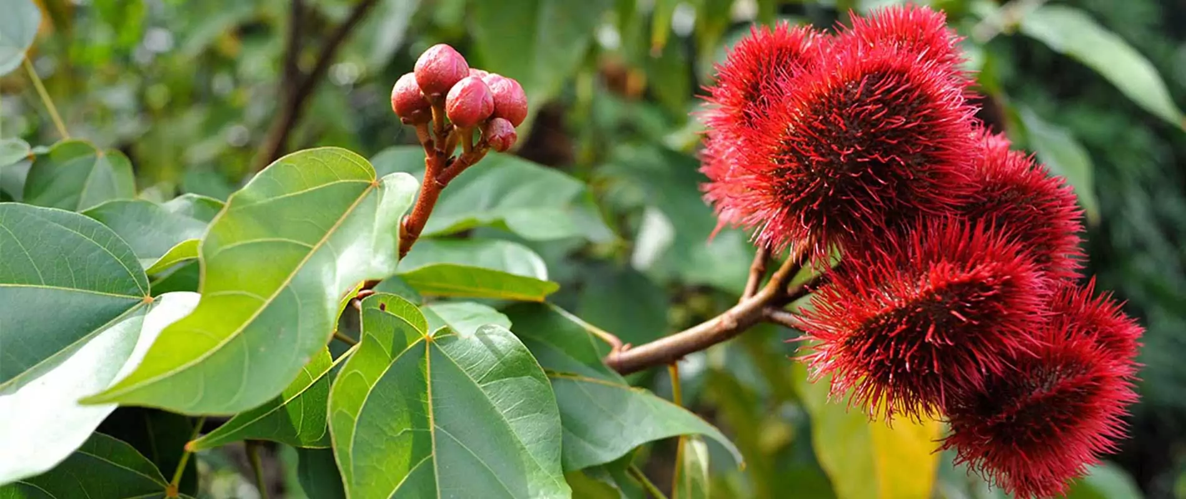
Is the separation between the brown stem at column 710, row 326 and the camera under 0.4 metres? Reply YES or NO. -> YES.
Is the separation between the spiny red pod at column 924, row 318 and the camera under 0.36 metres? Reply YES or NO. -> YES.
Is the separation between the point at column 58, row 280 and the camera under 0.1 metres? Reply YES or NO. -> NO.
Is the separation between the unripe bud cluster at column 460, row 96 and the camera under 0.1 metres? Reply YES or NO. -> NO.
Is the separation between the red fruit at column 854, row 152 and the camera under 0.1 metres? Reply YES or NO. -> NO.
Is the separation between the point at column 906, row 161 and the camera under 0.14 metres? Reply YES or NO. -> NO.
